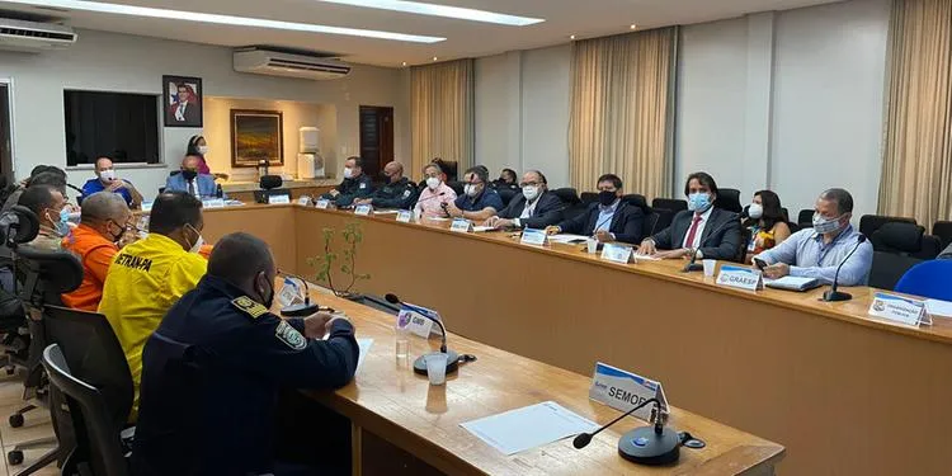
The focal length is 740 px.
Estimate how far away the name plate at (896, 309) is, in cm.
243.4
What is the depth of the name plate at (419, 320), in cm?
244.7
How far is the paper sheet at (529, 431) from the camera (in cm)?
167.7
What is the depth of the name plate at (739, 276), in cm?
299.0
